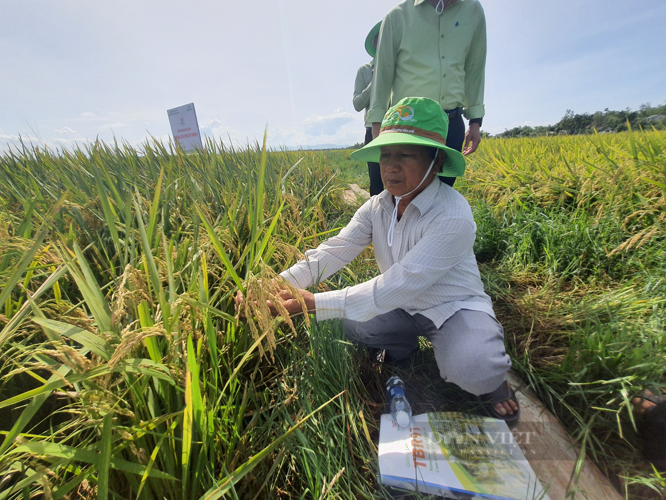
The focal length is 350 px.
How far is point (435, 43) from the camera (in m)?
1.59
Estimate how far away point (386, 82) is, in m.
1.71
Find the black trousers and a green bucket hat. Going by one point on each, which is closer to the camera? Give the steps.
Black trousers: pixel (454, 141), depth: about 171.8 cm
Green bucket hat: pixel (416, 132), depth: about 109.7 cm
Depths: 109.7 < 171.8
Closer to the camera: green bucket hat
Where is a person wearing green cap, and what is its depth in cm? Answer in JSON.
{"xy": [411, 262], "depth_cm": 104.0}
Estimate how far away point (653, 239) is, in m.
1.50
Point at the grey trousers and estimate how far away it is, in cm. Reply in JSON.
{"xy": [449, 342], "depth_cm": 110.5}
